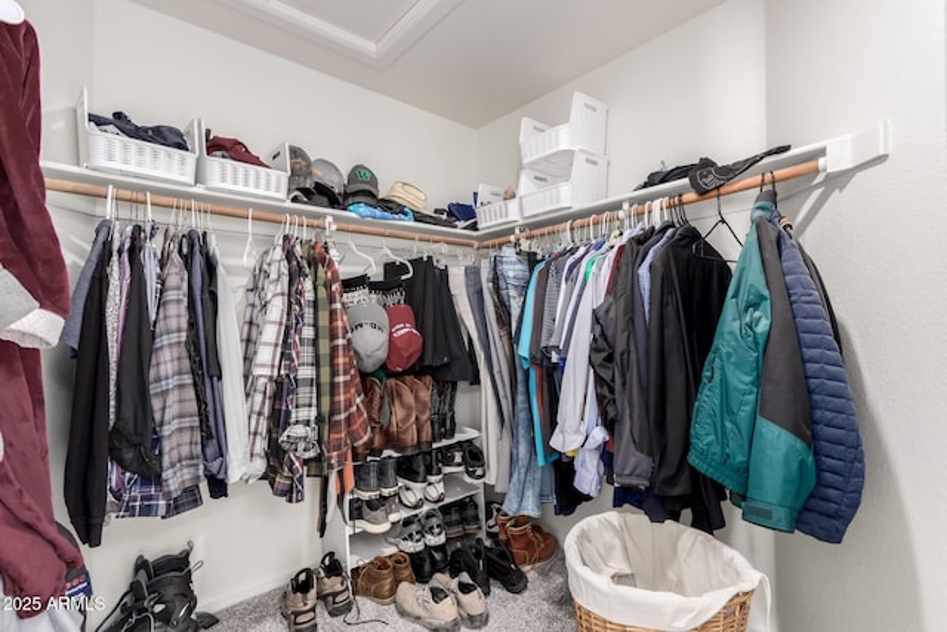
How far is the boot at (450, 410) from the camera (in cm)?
217.6
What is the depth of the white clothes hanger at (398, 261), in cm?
208.0
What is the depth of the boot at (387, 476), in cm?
197.4
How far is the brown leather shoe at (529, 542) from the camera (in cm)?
213.3
